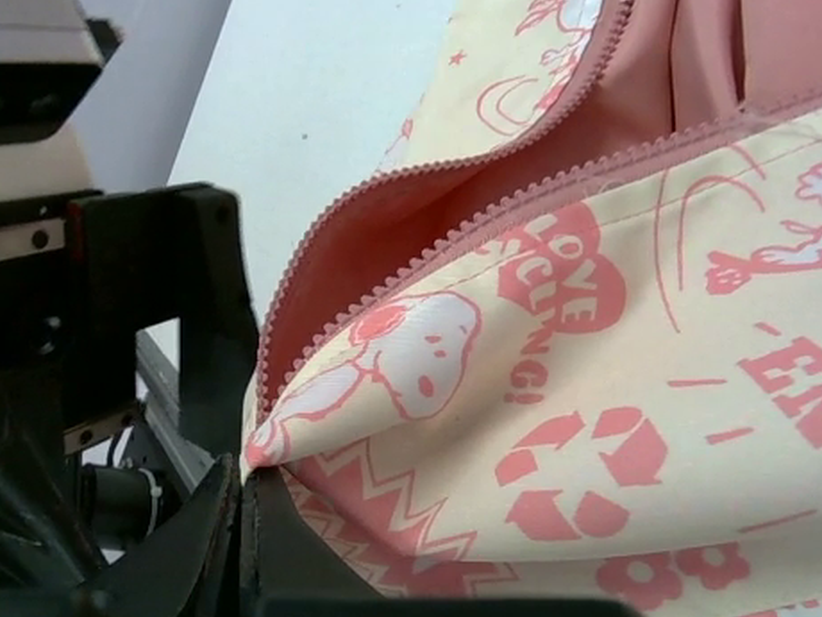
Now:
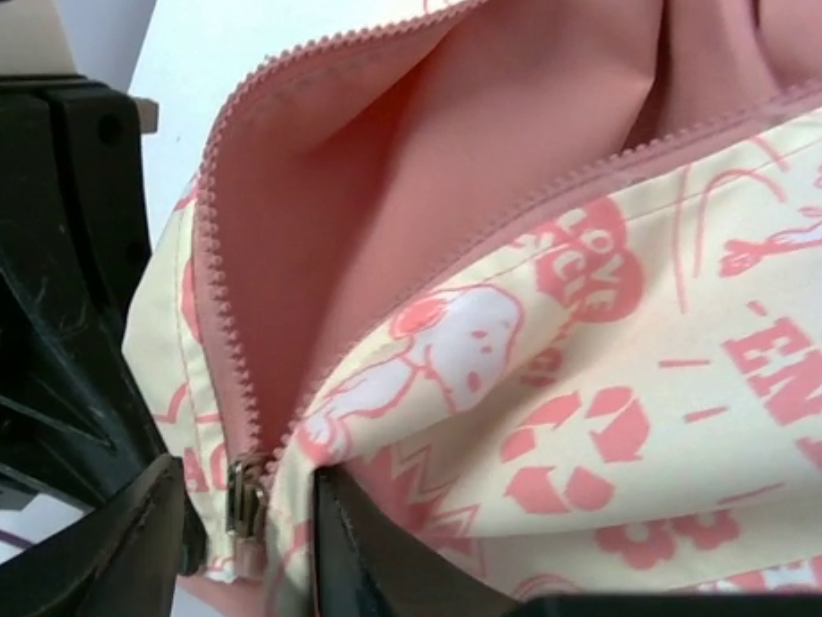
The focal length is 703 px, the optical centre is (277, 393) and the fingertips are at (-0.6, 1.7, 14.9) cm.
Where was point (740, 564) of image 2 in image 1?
[753, 603]
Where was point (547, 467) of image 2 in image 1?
[553, 491]
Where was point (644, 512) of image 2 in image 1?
[666, 542]
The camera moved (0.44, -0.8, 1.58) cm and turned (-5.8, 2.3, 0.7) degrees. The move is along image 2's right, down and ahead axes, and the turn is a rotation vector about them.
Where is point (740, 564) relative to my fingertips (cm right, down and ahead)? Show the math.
Match in image 1: (753, 603)
Lens distortion: small
Corrected for the turn = (753, 603) rotated by (5.8, -2.3, -0.7) degrees = (704, 518)
Parallax in y = 518 - 564 = -46 px
Pixels from centre = 518 - 393 = 125 px
Depth = (focal length * move down - pixels from centre * move ahead) / parallax = (703 * (-0.8) - 125 * 1.58) / (-46) = (-562.4 - 197.5) / (-46) = -759.9 / (-46) = 16.5 cm
Right of the camera ≈ 11.0 cm
Down from the camera ≈ 4.1 cm
Offset = (right, down, depth) - fingertips = (11.0, 4.1, 16.5) - (-0.6, 1.7, 14.9) = (11.6, 2.4, 1.6) cm
Between the fingers? no
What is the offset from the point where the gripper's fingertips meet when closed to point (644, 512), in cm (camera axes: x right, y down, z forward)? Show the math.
Match in image 1: (666, 542)
Lens distortion: small
Corrected for the turn = (666, 542) rotated by (5.8, -2.3, -0.7) degrees = (626, 462)
Parallax in y = 462 - 512 = -50 px
Pixels from centre = 462 - 393 = 69 px
Depth = (focal length * move down - pixels from centre * move ahead) / parallax = (703 * (-0.8) - 69 * 1.58) / (-50) = (-562.4 - 109.02) / (-50) = -671.42 / (-50) = 13.4 cm
Right of the camera = (x - centre x) * depth / focal length = (644 - 277) * 13.4 / 703 = 7.0 cm
Down from the camera = (y - centre y) * depth / focal length = (512 - 393) * 13.4 / 703 = 2.3 cm
Offset = (right, down, depth) - fingertips = (7.0, 2.3, 13.4) - (-0.6, 1.7, 14.9) = (7.6, 0.6, -1.5) cm
Between the fingers? no
